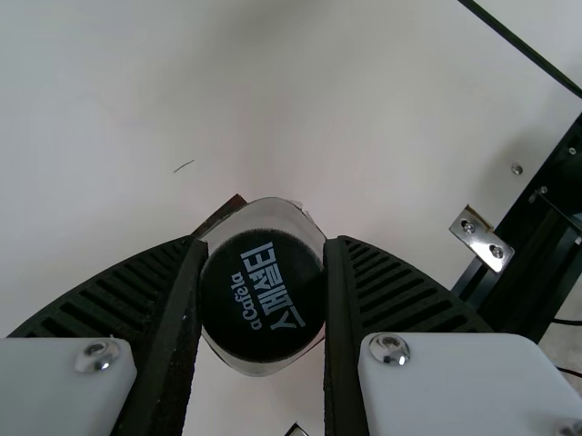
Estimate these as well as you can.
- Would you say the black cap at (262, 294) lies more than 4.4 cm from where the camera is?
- Yes.
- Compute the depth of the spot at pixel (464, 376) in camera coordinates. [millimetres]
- Estimated at 62 mm.
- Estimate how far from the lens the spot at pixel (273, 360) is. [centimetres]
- 11.0 cm or so.
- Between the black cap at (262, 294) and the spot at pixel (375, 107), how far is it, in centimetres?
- Roughly 33.6 cm.
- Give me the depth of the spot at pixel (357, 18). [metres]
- 0.422 m or so.
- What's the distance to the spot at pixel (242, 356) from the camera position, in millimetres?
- Estimated at 109 mm.
